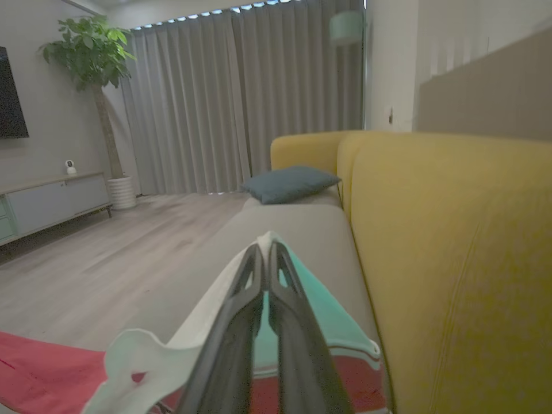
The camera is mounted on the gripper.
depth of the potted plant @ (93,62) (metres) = 2.84
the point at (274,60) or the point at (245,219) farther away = point at (274,60)
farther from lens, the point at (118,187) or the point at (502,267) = point at (118,187)
